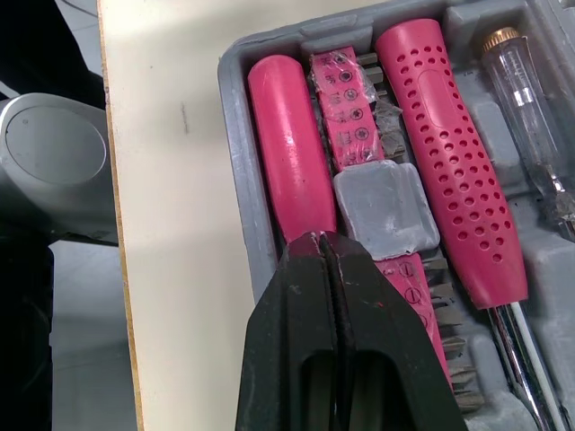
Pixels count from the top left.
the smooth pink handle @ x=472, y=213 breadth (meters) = 0.020
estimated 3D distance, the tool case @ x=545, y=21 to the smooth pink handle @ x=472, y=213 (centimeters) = 6.6
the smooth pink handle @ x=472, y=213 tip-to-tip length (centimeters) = 9.4
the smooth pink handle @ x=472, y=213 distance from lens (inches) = 4.0
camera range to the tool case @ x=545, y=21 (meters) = 0.108
